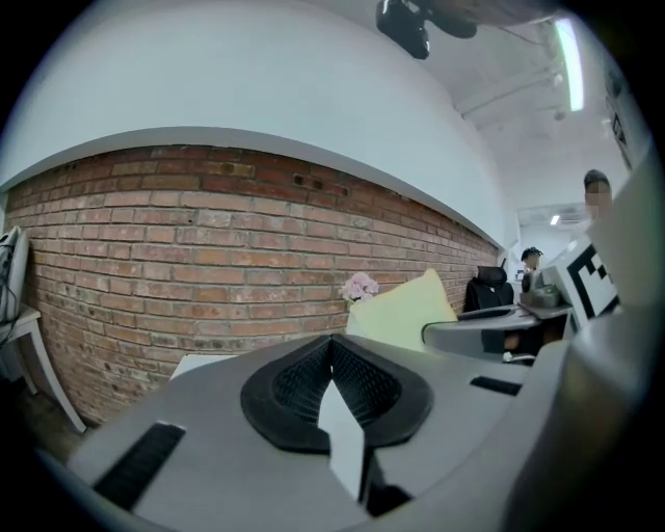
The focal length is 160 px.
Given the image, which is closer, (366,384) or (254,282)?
(366,384)

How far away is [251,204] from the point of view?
45.5 centimetres

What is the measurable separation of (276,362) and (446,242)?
4.075 feet

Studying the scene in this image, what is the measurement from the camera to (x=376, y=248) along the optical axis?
0.68 metres

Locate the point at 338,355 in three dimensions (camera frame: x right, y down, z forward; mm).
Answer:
(4, 60, 94)

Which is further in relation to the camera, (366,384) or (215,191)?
(215,191)

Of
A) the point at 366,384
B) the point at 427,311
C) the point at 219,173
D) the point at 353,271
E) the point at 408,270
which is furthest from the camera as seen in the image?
the point at 408,270

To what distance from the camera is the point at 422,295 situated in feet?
0.53

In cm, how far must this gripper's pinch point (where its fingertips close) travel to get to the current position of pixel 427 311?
10.8

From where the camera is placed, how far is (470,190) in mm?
910

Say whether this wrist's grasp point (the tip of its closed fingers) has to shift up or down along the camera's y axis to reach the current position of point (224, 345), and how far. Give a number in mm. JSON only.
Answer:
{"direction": "down", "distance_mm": 220}

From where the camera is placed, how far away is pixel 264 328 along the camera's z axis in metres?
0.49

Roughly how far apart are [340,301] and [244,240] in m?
0.41

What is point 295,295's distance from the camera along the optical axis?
20.97 inches

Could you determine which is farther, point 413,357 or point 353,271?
point 353,271

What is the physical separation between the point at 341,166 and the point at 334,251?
31.2 centimetres

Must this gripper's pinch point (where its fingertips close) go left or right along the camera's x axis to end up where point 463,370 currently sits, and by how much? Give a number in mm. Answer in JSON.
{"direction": "right", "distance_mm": 52}

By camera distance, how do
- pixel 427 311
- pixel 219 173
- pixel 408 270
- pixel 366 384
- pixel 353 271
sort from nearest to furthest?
pixel 366 384
pixel 427 311
pixel 219 173
pixel 353 271
pixel 408 270

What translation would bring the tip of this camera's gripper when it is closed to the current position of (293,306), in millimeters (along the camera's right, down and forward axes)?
(-143, 94, 420)

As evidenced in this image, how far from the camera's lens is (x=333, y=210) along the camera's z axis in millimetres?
578

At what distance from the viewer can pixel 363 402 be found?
0.07 meters

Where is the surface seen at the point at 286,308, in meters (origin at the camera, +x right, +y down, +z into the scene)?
(-0.158, 0.153, 0.519)

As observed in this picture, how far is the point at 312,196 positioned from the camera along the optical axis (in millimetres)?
540

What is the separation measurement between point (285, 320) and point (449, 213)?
1.07 meters

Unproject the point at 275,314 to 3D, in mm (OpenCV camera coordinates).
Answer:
(-191, 172, 504)

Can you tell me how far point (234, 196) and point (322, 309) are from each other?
49.5 cm

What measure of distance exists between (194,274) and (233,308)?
0.16 meters
